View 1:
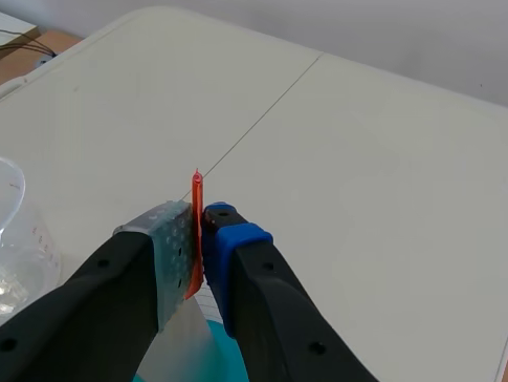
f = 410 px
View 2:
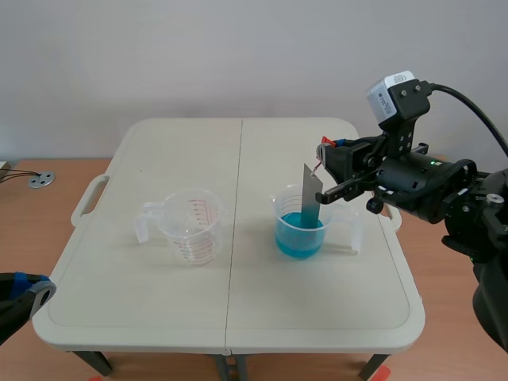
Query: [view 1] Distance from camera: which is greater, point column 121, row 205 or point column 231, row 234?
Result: Point column 121, row 205
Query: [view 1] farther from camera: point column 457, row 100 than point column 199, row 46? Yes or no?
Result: No
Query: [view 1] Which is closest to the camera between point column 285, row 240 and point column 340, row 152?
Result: Point column 285, row 240
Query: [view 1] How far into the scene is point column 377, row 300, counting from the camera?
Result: Approx. 28.7 cm
